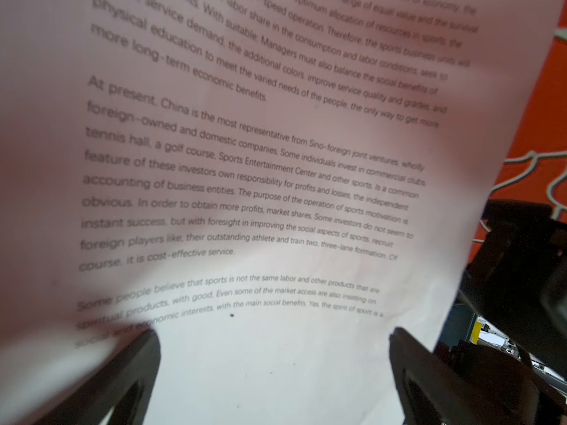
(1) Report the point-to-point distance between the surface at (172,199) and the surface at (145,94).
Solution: around 3.3 cm
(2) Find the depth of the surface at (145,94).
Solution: around 7.3 cm
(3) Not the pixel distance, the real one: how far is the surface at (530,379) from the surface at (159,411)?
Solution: around 37.6 cm
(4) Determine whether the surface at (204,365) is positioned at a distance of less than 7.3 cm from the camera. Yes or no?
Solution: no
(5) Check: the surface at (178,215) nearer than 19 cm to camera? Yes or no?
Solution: yes
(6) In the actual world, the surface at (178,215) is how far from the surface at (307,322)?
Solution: around 9.9 cm
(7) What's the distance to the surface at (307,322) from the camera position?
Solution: around 14.4 cm
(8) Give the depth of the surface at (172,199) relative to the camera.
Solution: around 8.3 cm
